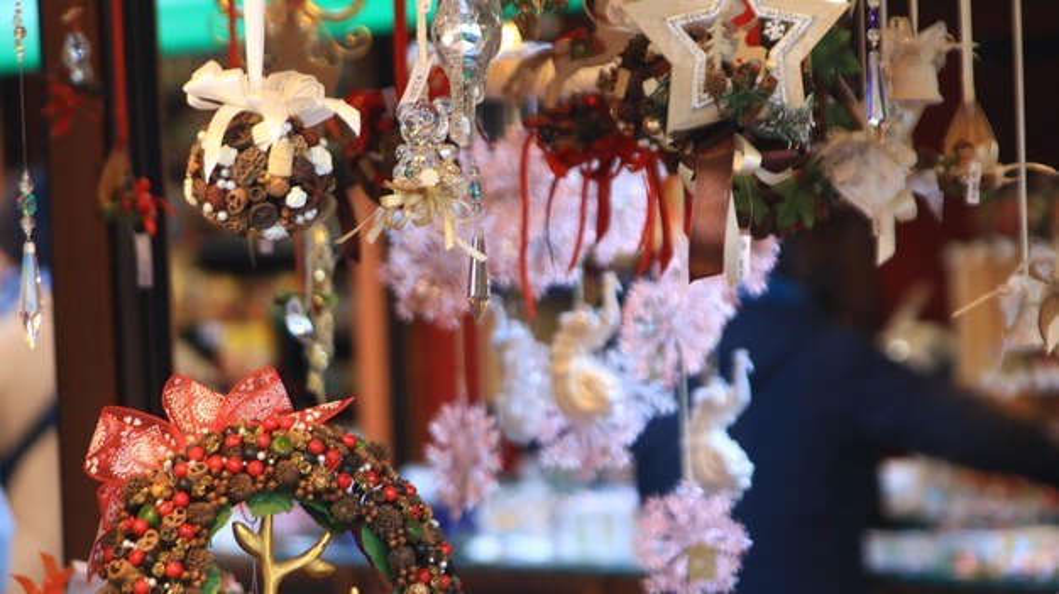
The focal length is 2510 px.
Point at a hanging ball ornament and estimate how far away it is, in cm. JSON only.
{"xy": [263, 180], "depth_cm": 143.4}
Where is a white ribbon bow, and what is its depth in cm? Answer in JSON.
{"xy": [259, 102], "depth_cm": 144.4}
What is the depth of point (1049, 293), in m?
1.59
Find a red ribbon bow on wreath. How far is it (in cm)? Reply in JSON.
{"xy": [183, 429], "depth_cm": 146.4}
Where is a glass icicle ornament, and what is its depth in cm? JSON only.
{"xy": [29, 266], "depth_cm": 153.4}
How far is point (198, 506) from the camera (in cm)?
138.8
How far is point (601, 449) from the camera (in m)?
1.91
